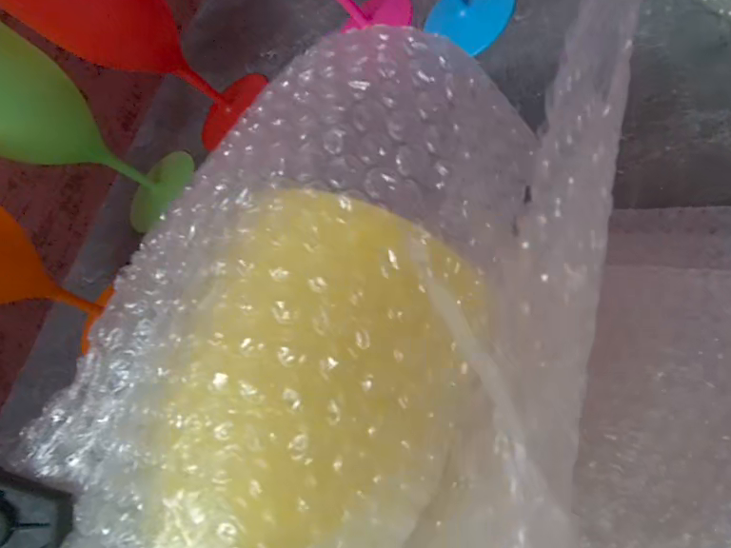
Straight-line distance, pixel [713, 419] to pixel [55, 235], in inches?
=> 26.7 inches
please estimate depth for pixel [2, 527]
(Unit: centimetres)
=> 19.8 centimetres
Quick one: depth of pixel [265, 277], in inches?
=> 7.4 inches
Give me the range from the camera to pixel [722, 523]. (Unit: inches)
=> 7.9 inches
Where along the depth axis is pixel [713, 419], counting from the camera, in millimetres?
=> 218 millimetres
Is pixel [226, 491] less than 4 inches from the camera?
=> no
